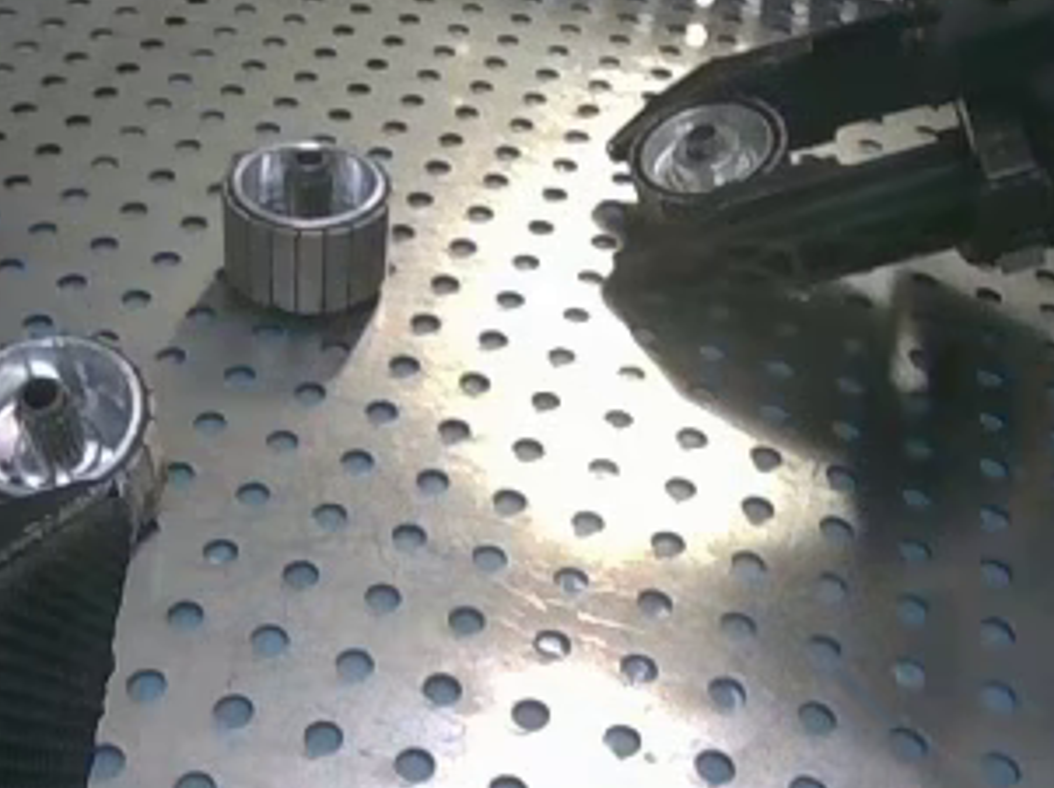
Q: Could you tell me the width of the metal roller near (302,201)?
A: 3.3 cm
Q: From where this photo was taken, how far away is the metal roller near (302,201)?
A: 28.6 cm
